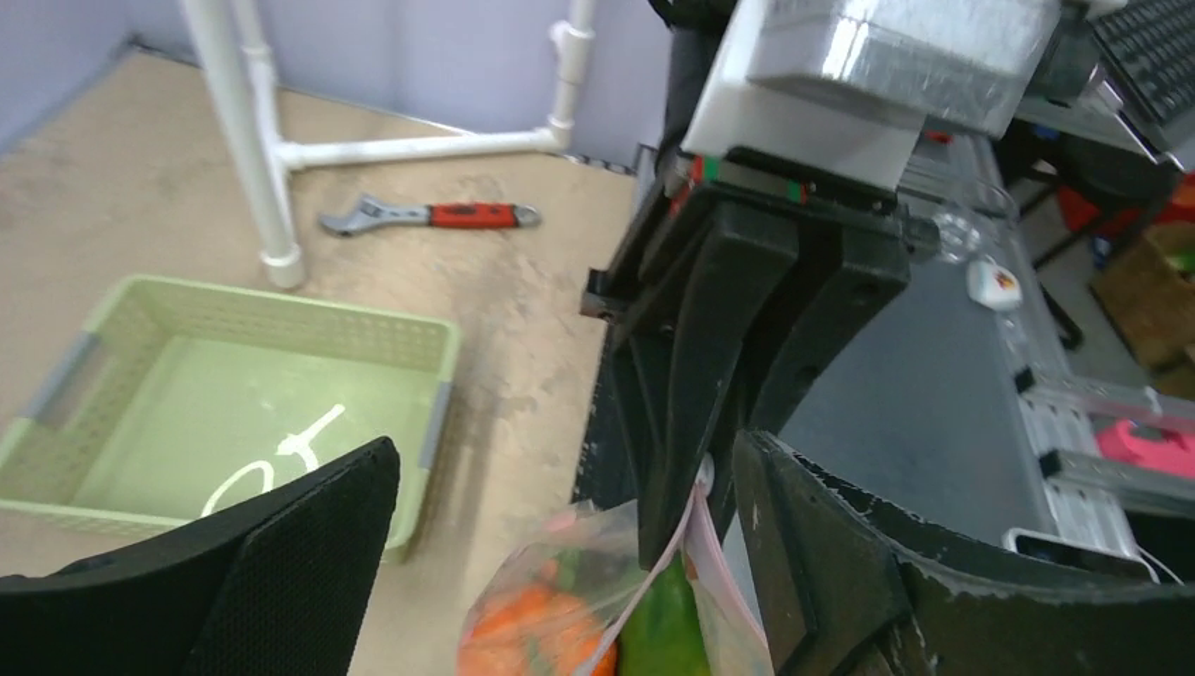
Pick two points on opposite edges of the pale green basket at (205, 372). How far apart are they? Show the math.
True size ≈ 29.5 cm
Edge pixels: (41, 392), (436, 448)
Size in pixels = sqrt((436 - 41)^2 + (448 - 392)^2) = 399 px
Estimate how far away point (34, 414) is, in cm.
44.0
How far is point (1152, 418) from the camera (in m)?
0.72
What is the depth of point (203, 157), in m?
0.73
